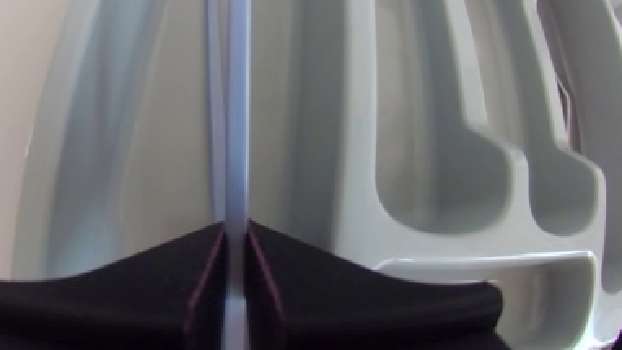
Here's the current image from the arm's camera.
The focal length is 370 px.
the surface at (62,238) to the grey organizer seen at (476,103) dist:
6 inches
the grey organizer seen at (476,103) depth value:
6 inches
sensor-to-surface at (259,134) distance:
6 inches
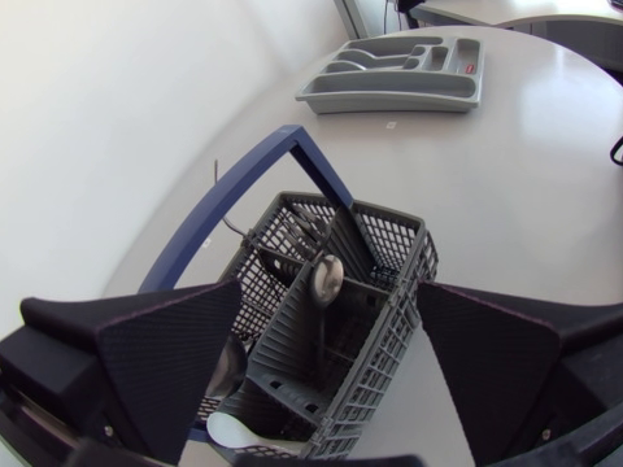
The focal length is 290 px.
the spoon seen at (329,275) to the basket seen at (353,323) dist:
4 inches
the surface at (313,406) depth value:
8 inches
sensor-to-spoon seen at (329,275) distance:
9 inches
